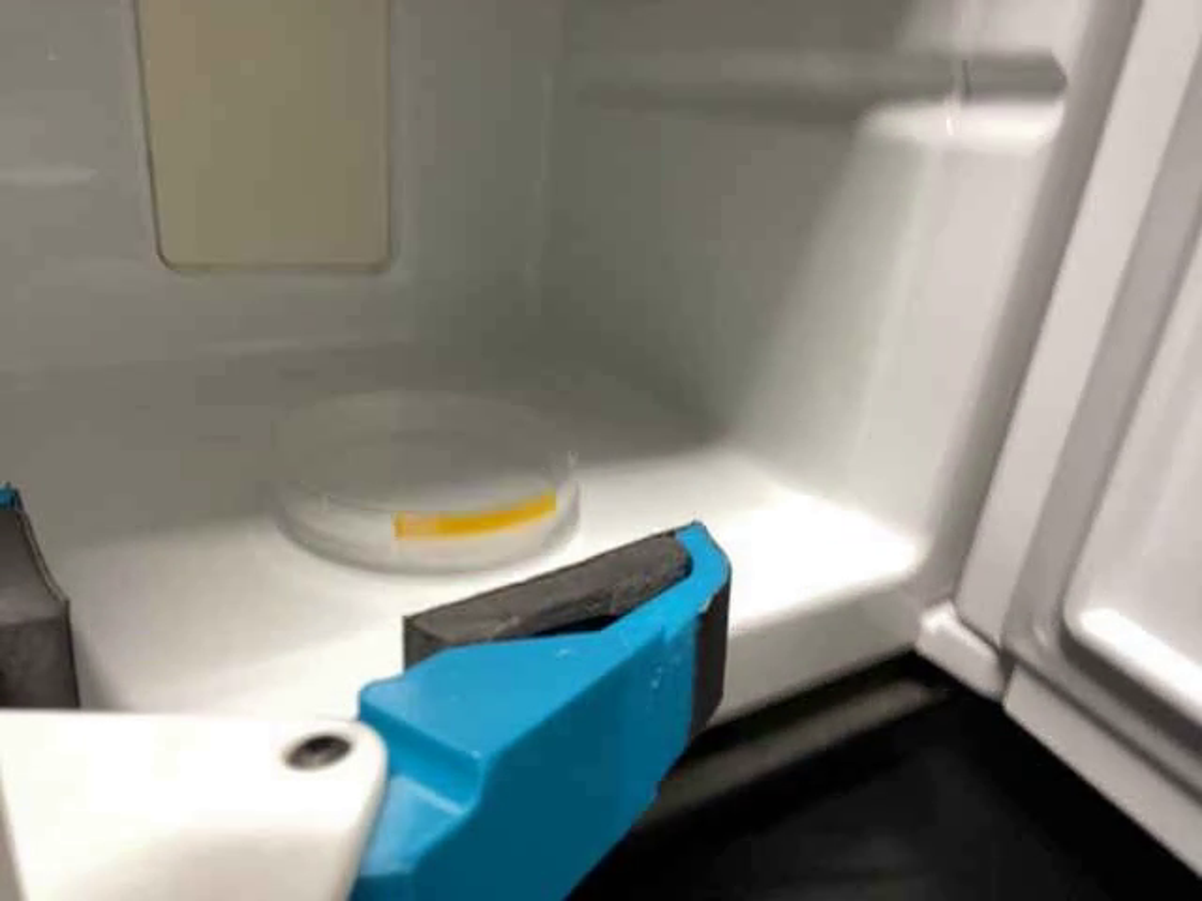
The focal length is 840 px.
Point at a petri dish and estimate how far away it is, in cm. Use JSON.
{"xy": [395, 479], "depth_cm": 27.5}
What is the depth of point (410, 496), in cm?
26.7
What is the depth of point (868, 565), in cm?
26.8
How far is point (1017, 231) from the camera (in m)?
0.23
